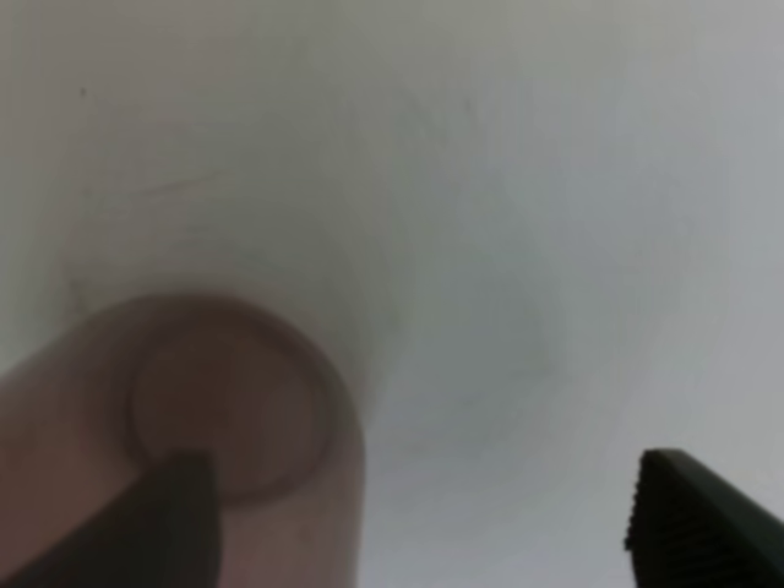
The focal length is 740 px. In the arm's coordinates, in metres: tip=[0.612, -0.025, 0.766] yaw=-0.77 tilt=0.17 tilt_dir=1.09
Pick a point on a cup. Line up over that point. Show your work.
Cup: pixel (246, 406)
Spot straight below the gripper: (421, 397)
Error right in the picture ≈ -0.038 m
Error up in the picture ≈ -0.002 m
Picture right, in the arm's axes = (cos(yaw), sin(yaw)) = (cos(-0.77), sin(-0.77)) = (0.718, -0.696)
Picture up, in the arm's axes = (-sin(yaw), cos(yaw)) = (0.696, 0.718)
Move = error right × picture right + error up × picture up = -0.038 × (0.718, -0.696) + (-0.002) × (0.696, 0.718) = (-0.029, 0.025) m
Goal = tip + move = (0.612, -0.025) + (-0.029, 0.025) = (0.583, 0.000) m
Distance to move = √((-0.029)² + 0.025²) = 0.038 m
Already lined up (within 0.02 m)? 0.038 ≥ 0.02, so no
